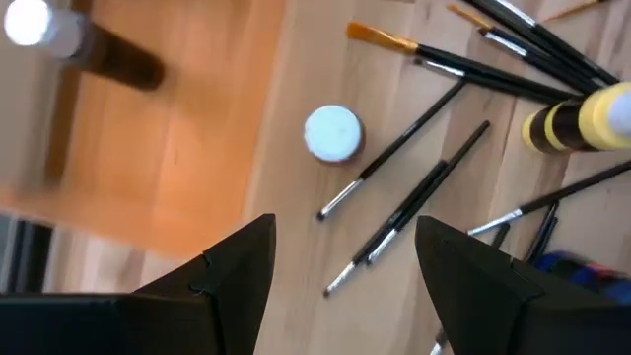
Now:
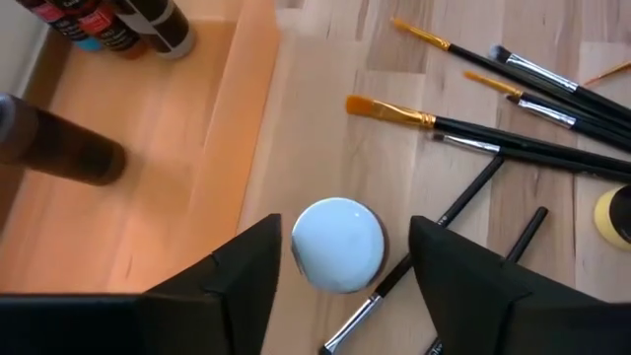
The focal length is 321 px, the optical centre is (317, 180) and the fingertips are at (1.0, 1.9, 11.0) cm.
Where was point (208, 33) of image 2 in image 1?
out of view
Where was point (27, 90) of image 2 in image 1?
[71, 2]
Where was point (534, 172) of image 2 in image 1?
[487, 93]
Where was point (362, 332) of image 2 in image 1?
[347, 205]
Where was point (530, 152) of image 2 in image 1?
[487, 78]
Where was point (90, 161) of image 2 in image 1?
[141, 71]
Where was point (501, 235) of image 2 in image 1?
[454, 139]
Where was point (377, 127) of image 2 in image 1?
[370, 50]
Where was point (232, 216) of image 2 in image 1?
[255, 120]
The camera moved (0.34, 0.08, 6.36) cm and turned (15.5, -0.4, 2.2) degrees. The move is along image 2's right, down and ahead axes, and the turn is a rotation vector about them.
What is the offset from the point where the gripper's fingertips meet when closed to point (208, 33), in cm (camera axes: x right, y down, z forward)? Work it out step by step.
Match in image 1: out of view, so can't triangulate
Depth ~ 23.6 cm
Right of the camera = (x - centre x) * depth / focal length = (208 - 317) * 23.6 / 321 = -8.0 cm
Down from the camera = (y - centre y) * depth / focal length = (33 - 180) * 23.6 / 321 = -10.8 cm
From the fingertips = (right, down, depth) - fingertips = (-8.0, -10.8, 23.6) - (1.0, 1.9, 11.0) = (-9.0, -12.7, 12.6) cm
If I closed now, would that point be between the fingertips? no
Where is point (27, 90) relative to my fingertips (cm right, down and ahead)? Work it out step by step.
Match in image 1: (71, 2)
Lens distortion: small
With the camera's turn undone = (71, 2) rotated by (-15.5, 0.4, -2.2) degrees = (94, 112)
Shift in x = 94 - 27 = 67 px
Pixels from centre = 94 - 317 = -223 px
Depth = (focal length * move right - pixels from centre * move ahead) / shift = (321 * 0.34 - (-223) * 6.36) / 67 = (109.14 - (-1418.28)) / 67 = 1527.42 / 67 = 22.8 cm
Right of the camera ~ -21.0 cm
Down from the camera ~ -6.5 cm
From the fingertips = (right, down, depth) - fingertips = (-21.0, -6.5, 22.8) - (1.0, 1.9, 11.0) = (-22.0, -8.4, 11.8) cm
If I closed now, would that point be between the fingertips? no
